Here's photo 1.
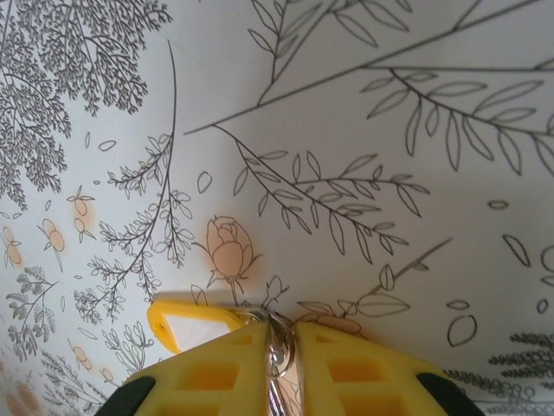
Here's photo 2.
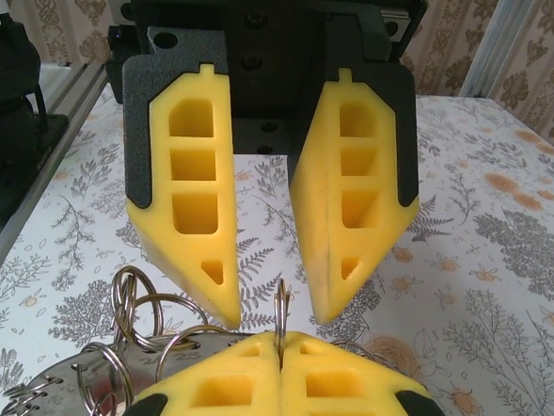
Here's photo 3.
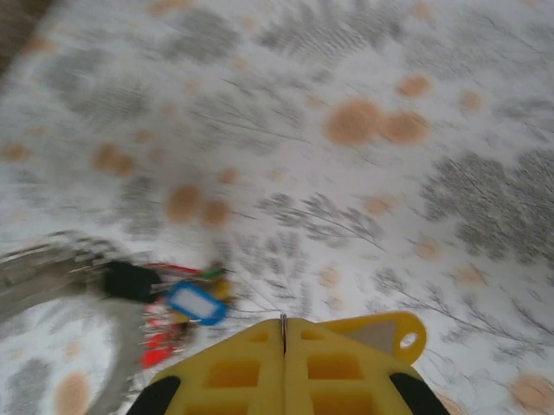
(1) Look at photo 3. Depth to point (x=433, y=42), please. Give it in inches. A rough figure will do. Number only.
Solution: 11
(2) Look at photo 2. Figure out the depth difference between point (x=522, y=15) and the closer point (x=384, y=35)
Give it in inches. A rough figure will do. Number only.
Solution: 22
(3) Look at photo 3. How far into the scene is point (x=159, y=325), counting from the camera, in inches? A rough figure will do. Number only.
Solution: 10
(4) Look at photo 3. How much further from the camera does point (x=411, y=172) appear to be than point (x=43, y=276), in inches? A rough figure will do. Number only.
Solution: 3
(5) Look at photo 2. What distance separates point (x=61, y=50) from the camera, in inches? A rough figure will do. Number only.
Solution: 25
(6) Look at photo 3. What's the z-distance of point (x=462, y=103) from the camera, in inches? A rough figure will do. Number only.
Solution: 10
